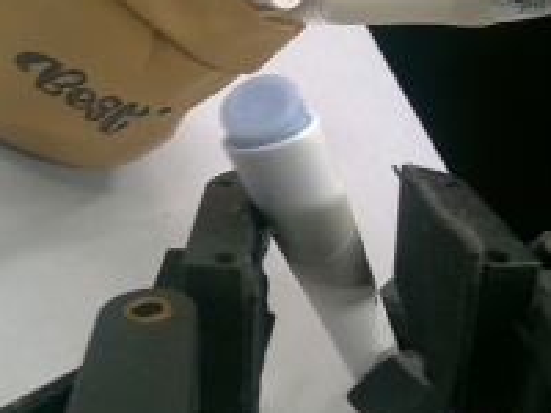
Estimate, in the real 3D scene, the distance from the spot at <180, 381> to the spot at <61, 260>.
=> 11.1 centimeters
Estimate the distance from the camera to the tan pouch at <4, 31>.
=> 13.1 centimeters
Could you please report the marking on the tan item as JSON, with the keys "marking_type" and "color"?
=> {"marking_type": "printed lettering", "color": "black"}
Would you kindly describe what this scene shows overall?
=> A dark gripper is reaching over a pale surface, with a white cylindrical object that has a light blue end between its jaws. A tan item with dark lettering is at the upper left, and part of another pale object shows along the top edge. The area to the right, beyond the surface, is very dark.
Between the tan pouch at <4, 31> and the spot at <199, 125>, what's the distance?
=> 12.0 centimeters
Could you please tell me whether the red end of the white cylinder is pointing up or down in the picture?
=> The end is light blue, pointing up.
